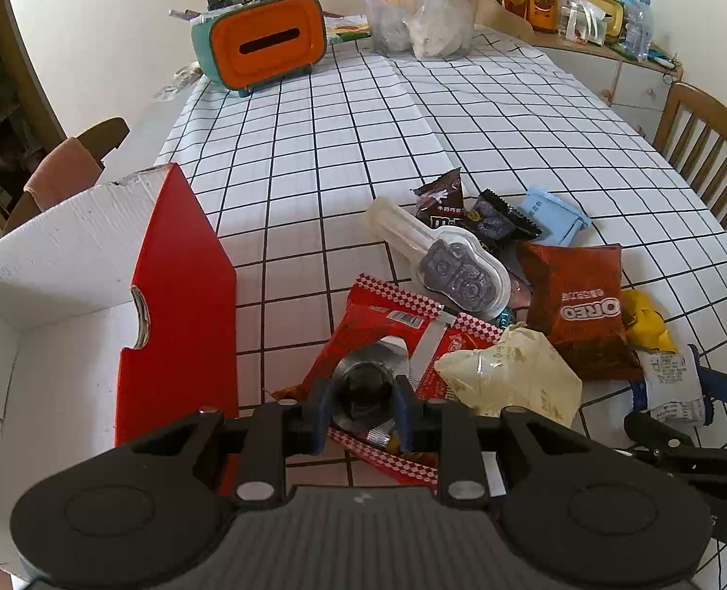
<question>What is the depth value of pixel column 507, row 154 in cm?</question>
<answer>In this image, the depth of pixel column 507, row 154 is roughly 33.4 centimetres.</answer>
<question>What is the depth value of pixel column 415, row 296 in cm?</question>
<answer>In this image, the depth of pixel column 415, row 296 is roughly 22.2 centimetres.</answer>
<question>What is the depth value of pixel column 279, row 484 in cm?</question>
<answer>In this image, the depth of pixel column 279, row 484 is roughly 6.2 centimetres.</answer>
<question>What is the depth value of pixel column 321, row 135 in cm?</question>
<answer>In this image, the depth of pixel column 321, row 135 is roughly 37.8 centimetres.</answer>
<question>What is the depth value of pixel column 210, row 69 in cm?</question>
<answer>In this image, the depth of pixel column 210, row 69 is roughly 44.1 centimetres.</answer>
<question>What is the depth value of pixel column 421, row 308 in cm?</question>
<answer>In this image, the depth of pixel column 421, row 308 is roughly 21.8 centimetres.</answer>
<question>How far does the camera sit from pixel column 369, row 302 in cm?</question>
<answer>Pixel column 369, row 302 appears at a camera distance of 22.1 centimetres.</answer>
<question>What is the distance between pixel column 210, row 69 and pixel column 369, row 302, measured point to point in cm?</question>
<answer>Taking depth into account, pixel column 210, row 69 and pixel column 369, row 302 are 48.2 centimetres apart.</answer>
